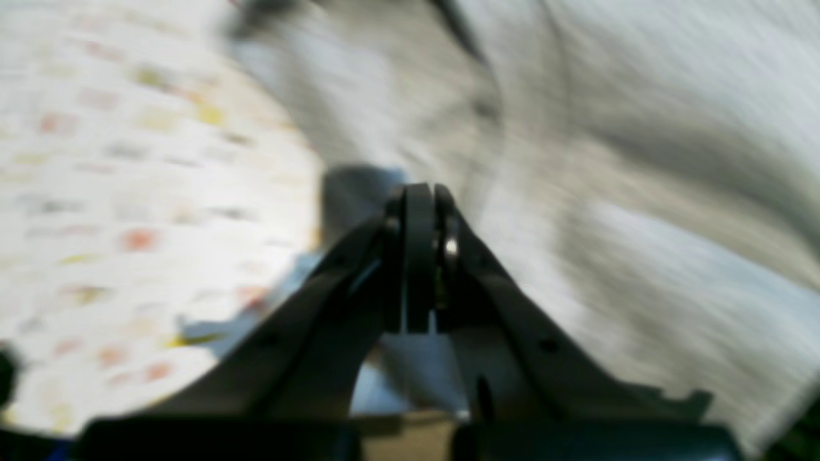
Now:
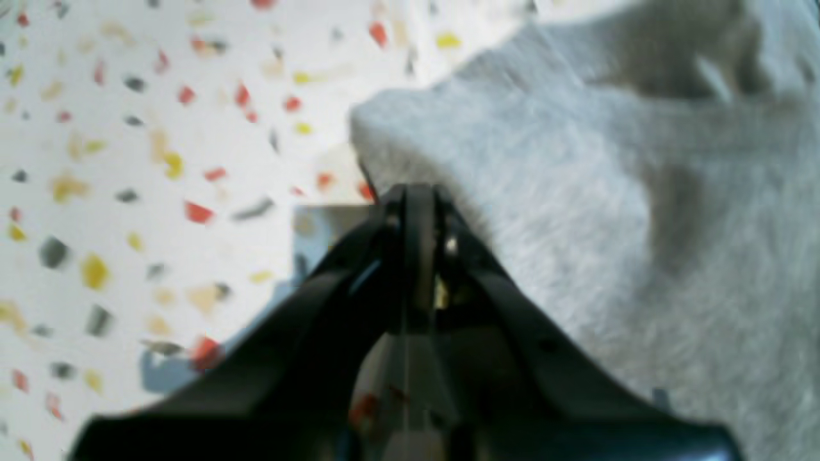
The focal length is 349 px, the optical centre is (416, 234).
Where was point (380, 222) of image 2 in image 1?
on the gripper
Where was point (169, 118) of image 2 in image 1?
out of view
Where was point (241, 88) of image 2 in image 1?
out of view
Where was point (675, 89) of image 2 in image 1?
out of view
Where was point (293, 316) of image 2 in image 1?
on the gripper
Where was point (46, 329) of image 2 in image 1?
out of view
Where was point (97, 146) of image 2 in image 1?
out of view
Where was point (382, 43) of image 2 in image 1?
out of view
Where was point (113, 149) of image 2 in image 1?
out of view
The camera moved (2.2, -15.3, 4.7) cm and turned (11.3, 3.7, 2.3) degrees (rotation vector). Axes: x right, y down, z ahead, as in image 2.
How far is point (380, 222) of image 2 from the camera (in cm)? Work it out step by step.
Same point in image 1: it moves with the camera, so can't triangulate
Estimated depth ≈ 9.9 cm
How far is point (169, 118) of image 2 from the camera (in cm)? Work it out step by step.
Same point in image 1: out of view, so can't triangulate
Estimated depth ≈ 16.1 cm
